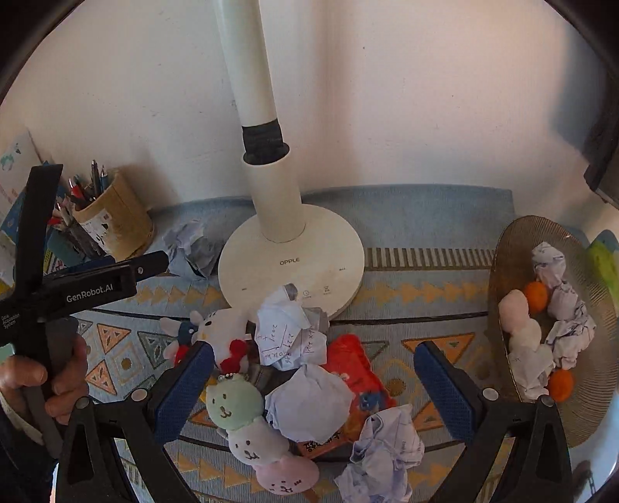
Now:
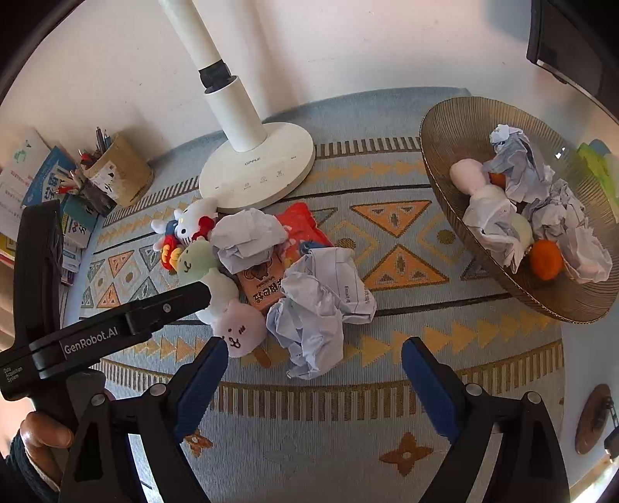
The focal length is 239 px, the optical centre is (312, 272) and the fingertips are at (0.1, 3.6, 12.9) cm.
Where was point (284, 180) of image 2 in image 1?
[333, 302]
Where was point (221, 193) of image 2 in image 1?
[251, 301]
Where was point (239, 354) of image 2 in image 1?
[288, 493]
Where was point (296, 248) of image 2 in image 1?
[357, 404]
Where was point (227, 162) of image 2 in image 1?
[257, 254]
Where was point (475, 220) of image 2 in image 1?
[521, 376]
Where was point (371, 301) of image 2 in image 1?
[421, 448]
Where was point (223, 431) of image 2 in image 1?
out of view
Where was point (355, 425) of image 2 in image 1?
out of view
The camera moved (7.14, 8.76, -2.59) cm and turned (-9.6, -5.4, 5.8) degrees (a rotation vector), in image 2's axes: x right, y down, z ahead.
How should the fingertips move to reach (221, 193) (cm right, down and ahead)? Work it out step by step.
In image 1: (251, 301)
Lens distortion: too large to triangulate
Estimated depth ≈ 25.9 cm
Right of the camera ≈ -10.9 cm
Down from the camera ≈ -9.4 cm
Offset = (right, down, depth) - fingertips = (-10.9, -9.4, 25.9) - (0.1, 3.6, 12.9) = (-11.0, -13.0, 13.0) cm
Between the fingers? no
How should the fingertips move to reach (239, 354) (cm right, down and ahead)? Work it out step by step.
In image 1: (288, 493)
Lens distortion: large, but it mostly cancels out here
With the camera's turn undone = (288, 493) rotated by (9.6, 5.4, -5.8) degrees = (330, 428)
Parallax in x = 330 - 239 = 91 px
Pixels from centre = 330 - 312 = 18 px
Depth = (focal length × move right - pixels from centre × move ahead) / parallax = (239 × 7.14 - 18 × (-2.59)) / 91 = (1706.46 - (-46.62)) / 91 = 1753.08 / 91 = 19.3 cm
Right of the camera ≈ -6.3 cm
Down from the camera ≈ 7.1 cm
Offset = (right, down, depth) - fingertips = (-6.3, 7.1, 19.3) - (0.1, 3.6, 12.9) = (-6.4, 3.5, 6.4) cm
Between the fingers? no
